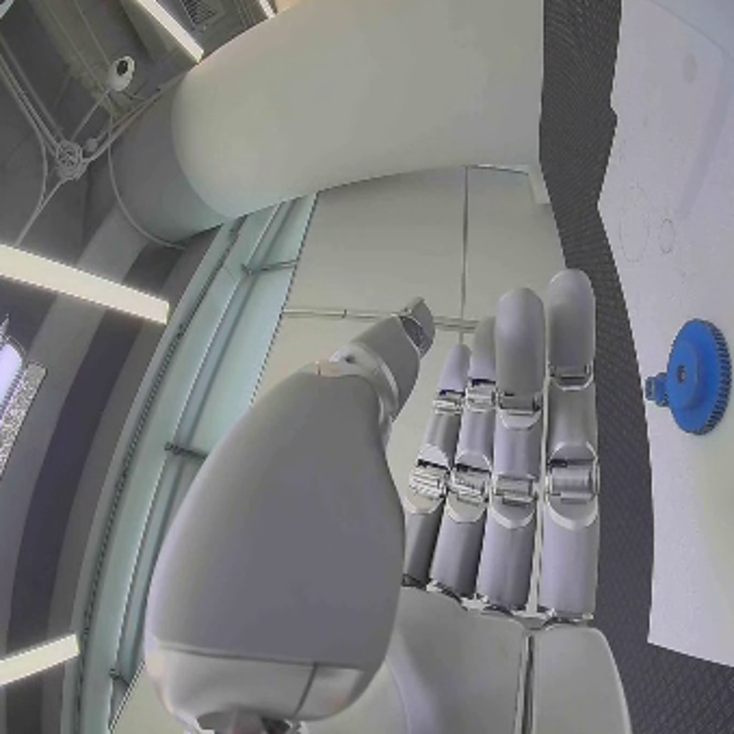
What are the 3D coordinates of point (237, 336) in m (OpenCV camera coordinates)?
(-0.914, -0.187, 1.974)

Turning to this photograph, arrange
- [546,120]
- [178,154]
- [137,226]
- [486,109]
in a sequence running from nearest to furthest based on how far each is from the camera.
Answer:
[546,120] → [486,109] → [178,154] → [137,226]

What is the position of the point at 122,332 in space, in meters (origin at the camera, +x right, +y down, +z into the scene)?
(-1.574, -0.231, 1.532)

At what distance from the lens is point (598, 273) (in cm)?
29.6

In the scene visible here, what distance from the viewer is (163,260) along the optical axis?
1.80 m

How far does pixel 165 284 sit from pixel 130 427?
0.81 m

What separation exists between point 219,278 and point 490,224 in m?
1.81

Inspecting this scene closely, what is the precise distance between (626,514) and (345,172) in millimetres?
1439

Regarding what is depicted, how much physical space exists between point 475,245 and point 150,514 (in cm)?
233.7

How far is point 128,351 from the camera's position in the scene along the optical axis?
5.195 ft

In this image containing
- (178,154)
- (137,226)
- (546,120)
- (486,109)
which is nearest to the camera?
(546,120)

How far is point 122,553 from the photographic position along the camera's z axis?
4.377 feet

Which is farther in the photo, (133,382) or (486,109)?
(133,382)

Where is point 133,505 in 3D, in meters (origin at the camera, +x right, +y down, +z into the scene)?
(-1.506, 0.656, 1.444)

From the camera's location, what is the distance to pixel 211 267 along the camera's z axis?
73.41 inches

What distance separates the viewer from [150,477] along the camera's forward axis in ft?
5.18

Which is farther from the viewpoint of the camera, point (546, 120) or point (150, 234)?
point (150, 234)

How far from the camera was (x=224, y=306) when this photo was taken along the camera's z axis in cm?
208.7

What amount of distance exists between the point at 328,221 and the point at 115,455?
1.64 m

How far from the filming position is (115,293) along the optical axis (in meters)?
1.05

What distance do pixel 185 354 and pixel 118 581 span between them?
1311mm

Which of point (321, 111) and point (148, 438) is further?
point (148, 438)

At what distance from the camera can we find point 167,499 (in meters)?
1.61
